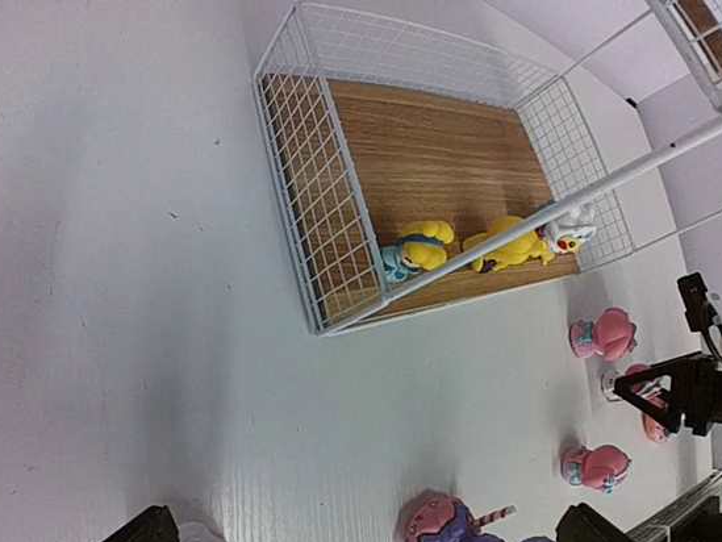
Please estimate how far the pink-and-white round-headed figurine at 610,336 lies ahead of the gripper tips along its pointing axis. Report lengths in centimetres.
=> 26.3 cm.
From the fingertips, how far forward (along the gripper axis) is the small yellow toy at 417,250? Report lengths in centimetres.
=> 18.4 cm.
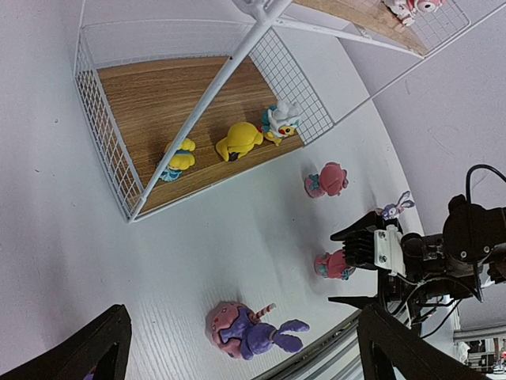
Please estimate how far the small yellow toy at 243,136 lies ahead of the gripper tips along its pointing axis. Report lengths in centimetres.
=> 22.8 cm.
From the fingertips, how far forward (along the gripper axis) is the small yellowish toy at 183,160? Report lengths in centimetres.
=> 17.2 cm.
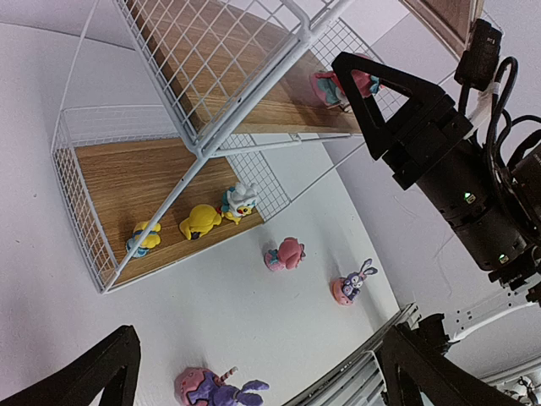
Please estimate how far the yellow toy at 204,217 lies ahead of the gripper tips along its pointing axis. Report lengths in centimetres.
=> 24.3 cm.
